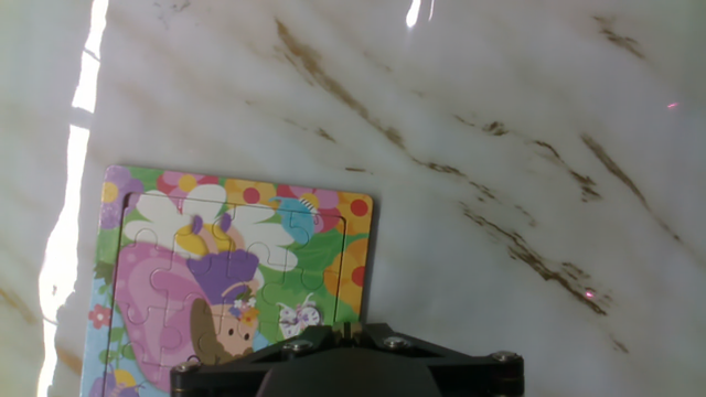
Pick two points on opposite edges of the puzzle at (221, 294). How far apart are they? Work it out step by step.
Physical span ≈ 14.7 cm
Edge pixels: (95, 280), (359, 310)
Span in the image = √((359 − 95)² + (310 − 280)²) = 266 px
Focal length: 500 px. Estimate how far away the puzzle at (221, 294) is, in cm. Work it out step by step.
Depth = focal length × physical span / span in the image = 500 × 14.7 / 266 = 27.6 cm
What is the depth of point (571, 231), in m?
0.259
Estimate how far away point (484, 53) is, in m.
0.262
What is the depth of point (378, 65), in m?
0.267
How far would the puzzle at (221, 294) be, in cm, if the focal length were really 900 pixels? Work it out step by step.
Depth = focal length × physical span / span in the image = 900 × 14.7 / 266 = 49.7 cm
